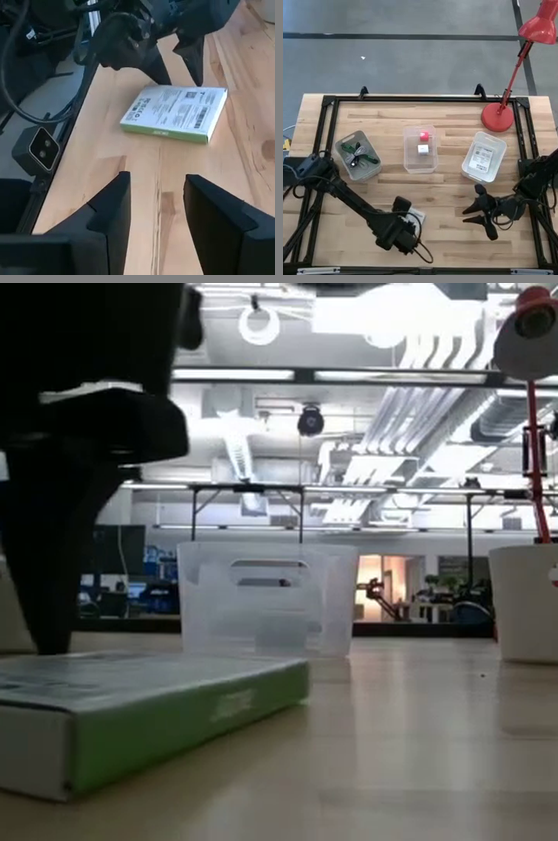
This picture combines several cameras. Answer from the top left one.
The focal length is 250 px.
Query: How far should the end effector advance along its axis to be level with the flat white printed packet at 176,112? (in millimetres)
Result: 205
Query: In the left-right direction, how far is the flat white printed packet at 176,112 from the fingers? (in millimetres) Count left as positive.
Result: -37
